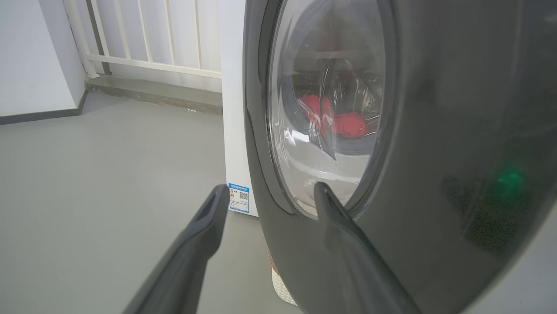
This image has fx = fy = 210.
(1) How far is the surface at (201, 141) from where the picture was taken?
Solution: 41.0 inches
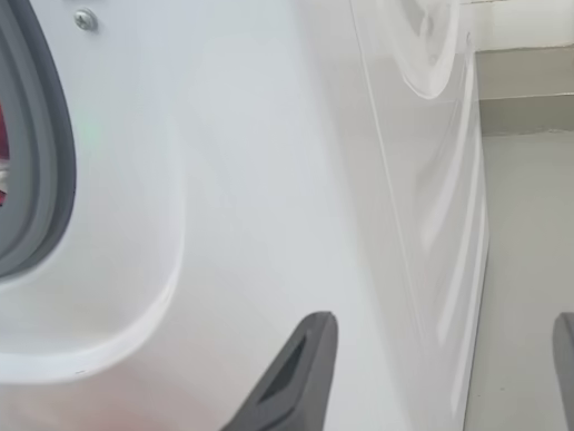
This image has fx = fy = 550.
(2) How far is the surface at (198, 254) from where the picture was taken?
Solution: 11.8 inches
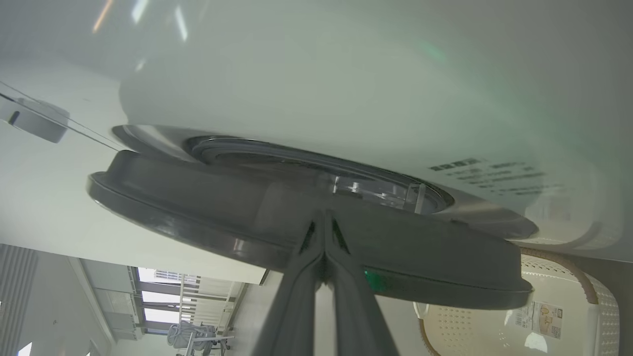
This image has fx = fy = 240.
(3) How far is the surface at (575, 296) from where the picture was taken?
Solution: 16.6 inches
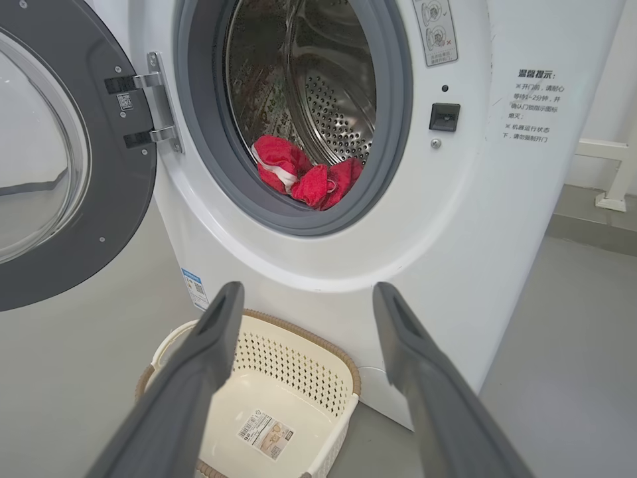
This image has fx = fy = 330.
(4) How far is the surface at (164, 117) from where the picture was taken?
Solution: 19.9 inches
